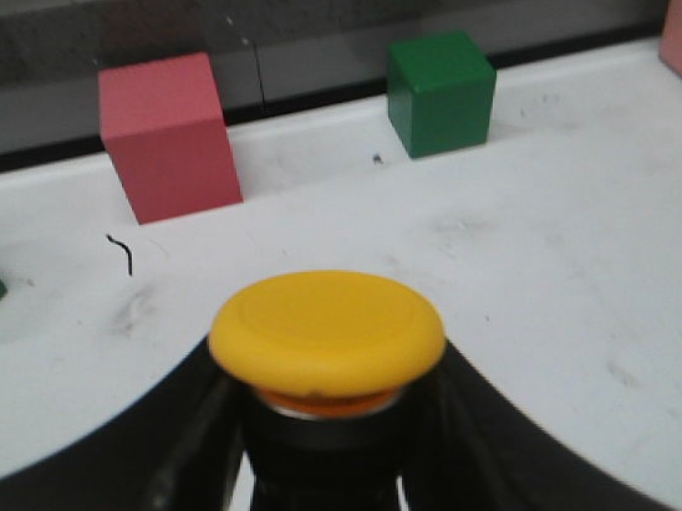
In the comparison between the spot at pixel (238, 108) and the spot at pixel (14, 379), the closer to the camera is the spot at pixel (14, 379).
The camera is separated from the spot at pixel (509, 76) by 41 cm.
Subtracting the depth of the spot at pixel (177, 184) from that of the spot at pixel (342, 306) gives -21 cm.
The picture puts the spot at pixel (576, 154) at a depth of 36 cm.
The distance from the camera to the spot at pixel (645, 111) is 38 cm.
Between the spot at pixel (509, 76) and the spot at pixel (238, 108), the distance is 18 cm.
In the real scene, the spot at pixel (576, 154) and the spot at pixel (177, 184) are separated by 23 cm, point to point.
